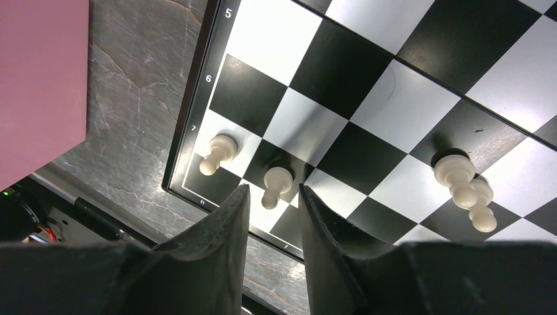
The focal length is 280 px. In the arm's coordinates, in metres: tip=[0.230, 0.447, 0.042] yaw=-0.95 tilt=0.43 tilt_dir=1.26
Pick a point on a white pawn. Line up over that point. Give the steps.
White pawn: pixel (276, 184)
Going straight down, the gripper lands at: (273, 191)
Gap right in the image ≈ 0.001 m
Gap up in the image ≈ 0.003 m
Image right, in the arm's axes = (cos(yaw), sin(yaw)) = (cos(-0.95), sin(-0.95)) = (0.582, -0.813)
Image up, in the arm's axes = (-sin(yaw), cos(yaw)) = (0.813, 0.582)
Move = gap right × image right + gap up × image up = 0.001 × (0.582, -0.813) + 0.003 × (0.813, 0.582) = (0.003, 0.001) m
Target = tip + move = (0.230, 0.447) + (0.003, 0.001) = (0.233, 0.448) m
Distance to move = √(0.003² + 0.001²) = 0.003 m
Lined up already (within 0.02 m)? 0.003 < 0.02, so yes
